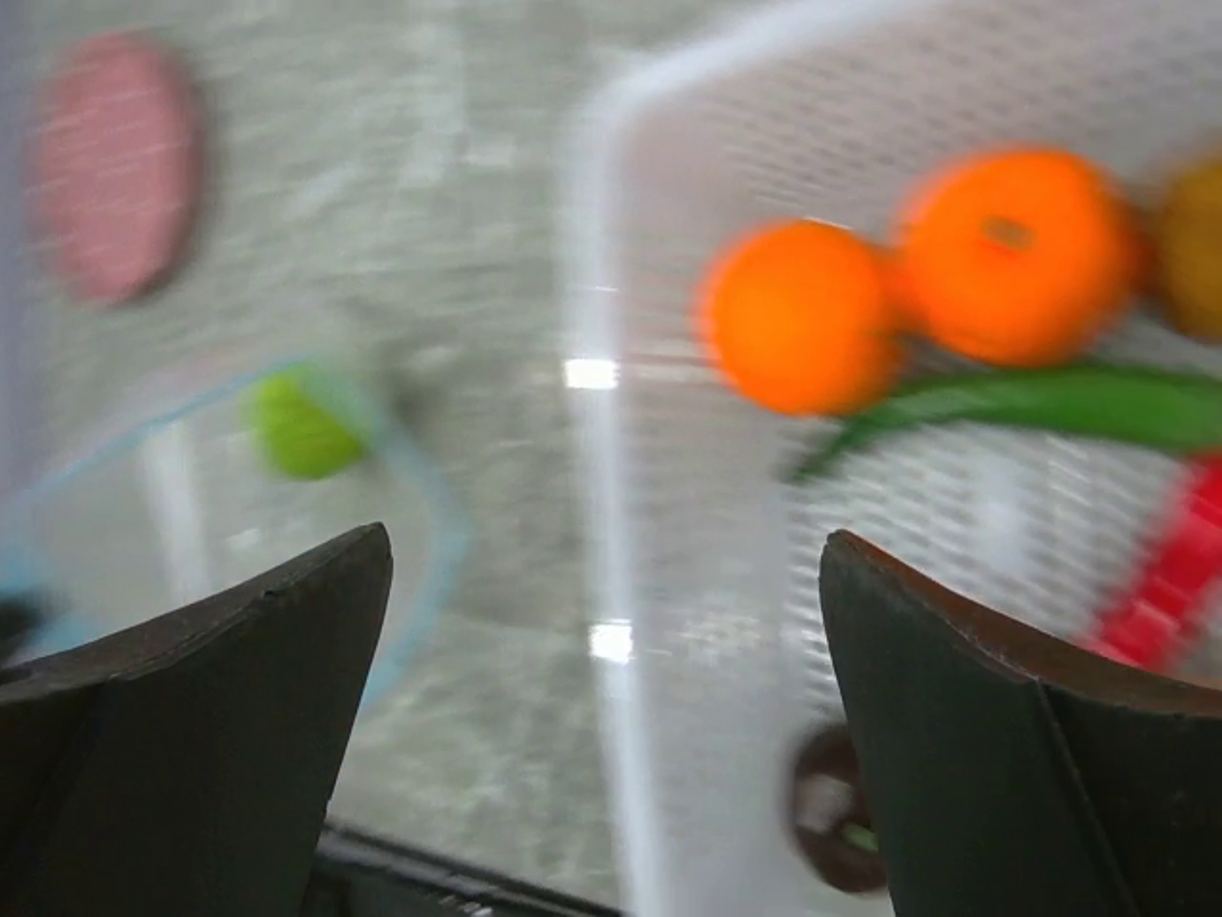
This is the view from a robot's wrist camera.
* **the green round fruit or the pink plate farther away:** the pink plate
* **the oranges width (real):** 7cm
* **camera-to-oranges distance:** 27cm
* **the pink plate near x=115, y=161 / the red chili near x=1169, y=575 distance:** 71cm
